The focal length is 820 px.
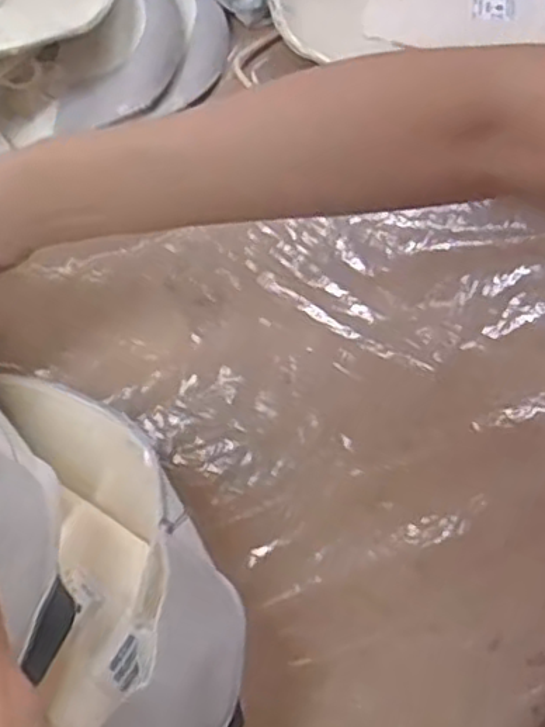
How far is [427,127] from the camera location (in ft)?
1.05

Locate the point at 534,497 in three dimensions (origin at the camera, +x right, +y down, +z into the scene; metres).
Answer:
(0.141, 0.071, 0.440)

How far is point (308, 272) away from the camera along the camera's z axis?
482 millimetres

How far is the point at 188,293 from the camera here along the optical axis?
48.9cm

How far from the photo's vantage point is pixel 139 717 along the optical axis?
1.078 ft

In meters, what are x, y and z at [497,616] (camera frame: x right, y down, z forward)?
(0.115, 0.128, 0.422)

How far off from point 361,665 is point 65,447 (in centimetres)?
18.5

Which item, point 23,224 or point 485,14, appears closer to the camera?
point 23,224

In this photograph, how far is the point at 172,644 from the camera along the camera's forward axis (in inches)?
13.10

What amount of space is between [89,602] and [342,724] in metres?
0.14

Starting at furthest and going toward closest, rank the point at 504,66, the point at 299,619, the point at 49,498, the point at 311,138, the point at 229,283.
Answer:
the point at 229,283, the point at 299,619, the point at 49,498, the point at 311,138, the point at 504,66

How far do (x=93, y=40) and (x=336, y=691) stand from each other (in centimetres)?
38.9

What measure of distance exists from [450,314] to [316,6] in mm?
219

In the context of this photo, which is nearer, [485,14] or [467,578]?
[467,578]

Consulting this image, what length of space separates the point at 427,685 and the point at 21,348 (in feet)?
0.91

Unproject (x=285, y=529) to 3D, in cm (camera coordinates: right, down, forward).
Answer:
(0.7, 8.7, 44.2)

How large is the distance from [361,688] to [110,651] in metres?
0.12

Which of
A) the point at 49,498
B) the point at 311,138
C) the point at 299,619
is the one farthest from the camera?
the point at 299,619

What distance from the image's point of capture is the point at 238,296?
0.48m

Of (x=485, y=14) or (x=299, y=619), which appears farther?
(x=485, y=14)

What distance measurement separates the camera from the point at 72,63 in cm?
48.9

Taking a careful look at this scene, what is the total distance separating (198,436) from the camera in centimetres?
45.8

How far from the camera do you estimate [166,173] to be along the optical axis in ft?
1.17
